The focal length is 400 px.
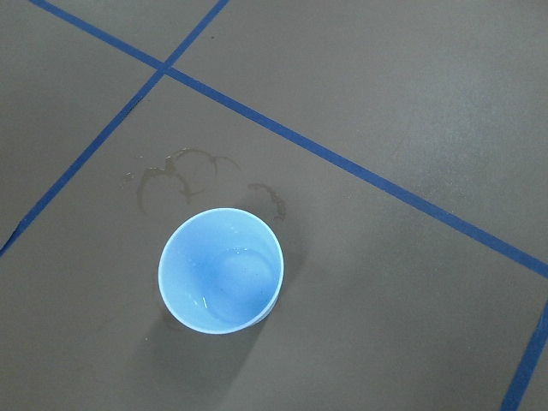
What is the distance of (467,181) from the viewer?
330 mm

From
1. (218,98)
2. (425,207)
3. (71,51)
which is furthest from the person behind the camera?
(71,51)

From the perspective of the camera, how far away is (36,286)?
33.3cm

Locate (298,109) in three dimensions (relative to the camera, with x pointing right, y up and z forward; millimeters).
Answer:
(23, 89, 370)

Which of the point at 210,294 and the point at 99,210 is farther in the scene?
the point at 99,210

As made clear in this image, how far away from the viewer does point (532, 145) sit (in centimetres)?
33.6

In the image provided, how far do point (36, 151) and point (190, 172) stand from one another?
0.519 feet

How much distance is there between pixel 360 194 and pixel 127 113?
238 millimetres

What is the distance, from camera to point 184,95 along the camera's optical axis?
1.274 feet

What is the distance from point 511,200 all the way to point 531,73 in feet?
0.43

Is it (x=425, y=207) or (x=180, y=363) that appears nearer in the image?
(x=180, y=363)

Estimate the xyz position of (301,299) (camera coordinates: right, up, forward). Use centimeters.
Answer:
(2.2, -7.4, 30.9)

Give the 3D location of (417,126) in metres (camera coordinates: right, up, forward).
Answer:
(0.128, 0.069, 0.353)

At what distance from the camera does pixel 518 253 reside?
306mm

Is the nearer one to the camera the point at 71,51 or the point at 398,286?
the point at 398,286

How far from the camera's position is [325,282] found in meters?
0.31

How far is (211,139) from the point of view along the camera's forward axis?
36.8 centimetres

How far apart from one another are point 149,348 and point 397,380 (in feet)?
0.61

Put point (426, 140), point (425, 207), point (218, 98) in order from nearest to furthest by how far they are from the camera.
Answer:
point (425, 207) < point (426, 140) < point (218, 98)

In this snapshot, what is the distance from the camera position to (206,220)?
0.26 metres

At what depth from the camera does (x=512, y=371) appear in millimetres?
277

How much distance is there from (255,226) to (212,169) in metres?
0.11

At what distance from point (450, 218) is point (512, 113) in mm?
118
